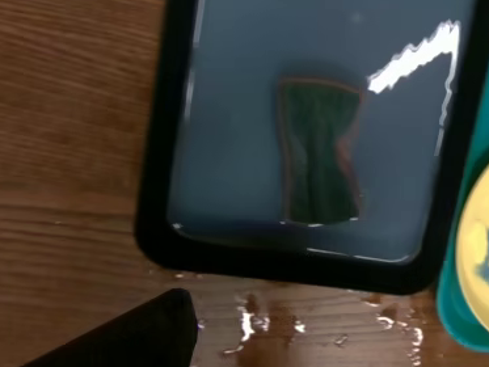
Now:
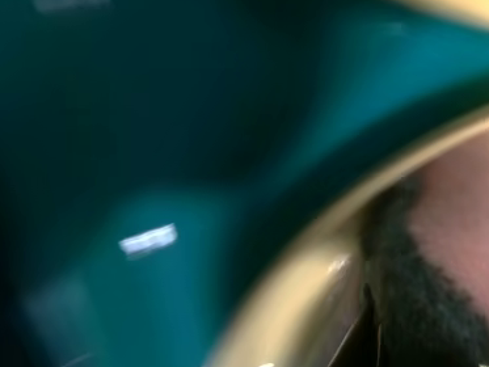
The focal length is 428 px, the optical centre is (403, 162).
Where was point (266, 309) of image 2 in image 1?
out of view
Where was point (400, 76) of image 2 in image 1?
out of view
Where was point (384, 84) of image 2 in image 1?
out of view
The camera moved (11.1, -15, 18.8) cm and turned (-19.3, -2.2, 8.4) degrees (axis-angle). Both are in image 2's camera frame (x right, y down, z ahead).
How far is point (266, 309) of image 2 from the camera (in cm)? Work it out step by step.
Same point in image 1: out of view, so can't triangulate
Estimated depth ≈ 11.1 cm
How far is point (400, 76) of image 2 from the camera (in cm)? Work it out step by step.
Same point in image 1: out of view, so can't triangulate
Estimated depth ≈ 9.4 cm
